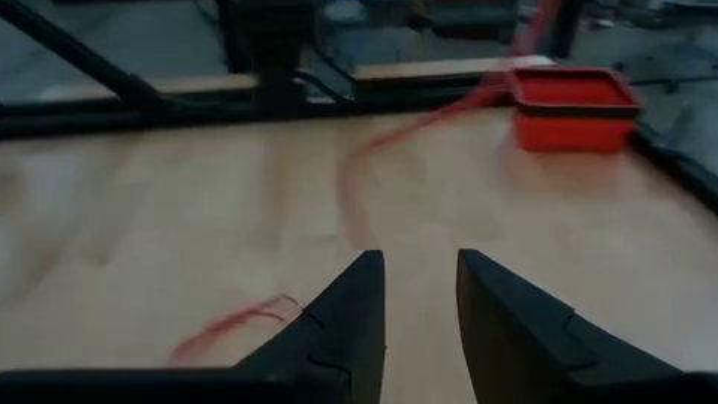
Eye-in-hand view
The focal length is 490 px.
Of the two, the point at (144,127) and the point at (486,352), the one nearest the camera is the point at (486,352).
The camera's distance to the point at (395,153) comes out to forty-nine centimetres.
The point at (235,66) has a depth from the camera of ninety centimetres.
Measured in 3D, the distance from the point at (486,352) to the point at (144,127) is fifty-six centimetres.
The estimated depth of the point at (518,169) from the camera is forty-five centimetres.
